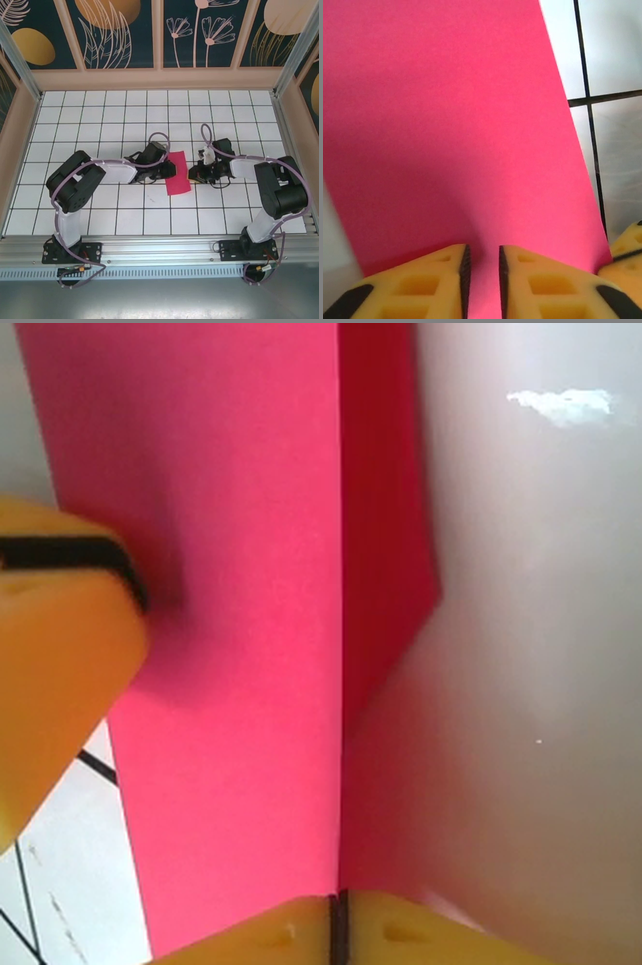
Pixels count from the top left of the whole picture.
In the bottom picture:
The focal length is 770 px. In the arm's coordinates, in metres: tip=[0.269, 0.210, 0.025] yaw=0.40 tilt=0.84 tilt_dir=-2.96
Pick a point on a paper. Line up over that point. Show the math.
Paper: pixel (211, 472)
Spot straight below the gripper: (422, 886)
Gap right in the picture ≈ -0.032 m
Gap up in the picture ≈ 0.054 m
Picture right, in the arm's axes = (cos(yaw), sin(yaw)) = (cos(0.40), sin(0.40)) = (0.921, 0.389)
Picture up, in the arm's axes = (-sin(yaw), cos(yaw)) = (-0.389, 0.921)
Move = gap right × picture right + gap up × picture up = -0.032 × (0.921, 0.389) + 0.054 × (-0.389, 0.921) = (-0.050, 0.037) m
New position = tip + move = (0.269, 0.210) + (-0.050, 0.037) = (0.219, 0.247) m
Distance to move = √((-0.050)² + 0.037²) = 0.062 m
Already lined up (within 0.02 m)? 0.062 ≥ 0.02, so no
